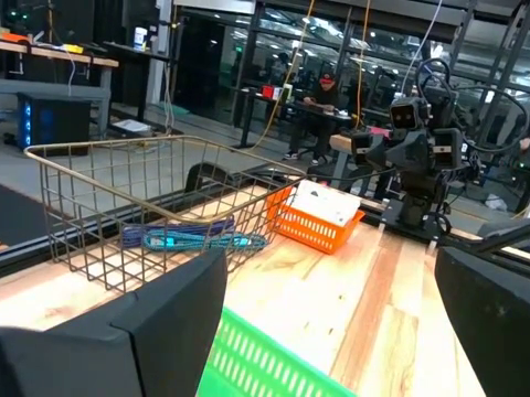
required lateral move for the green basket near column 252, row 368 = left
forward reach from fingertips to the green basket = 120 millimetres
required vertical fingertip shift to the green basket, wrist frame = down by 161 millimetres
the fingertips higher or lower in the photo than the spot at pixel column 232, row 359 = higher
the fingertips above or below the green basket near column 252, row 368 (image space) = above
